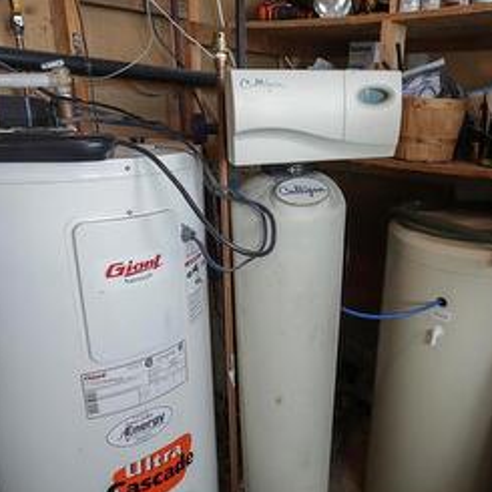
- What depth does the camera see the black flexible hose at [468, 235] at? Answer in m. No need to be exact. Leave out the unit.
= 1.2
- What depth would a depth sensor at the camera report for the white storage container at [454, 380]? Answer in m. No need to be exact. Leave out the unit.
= 1.4
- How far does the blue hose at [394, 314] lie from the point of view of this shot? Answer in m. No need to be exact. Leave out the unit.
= 1.4
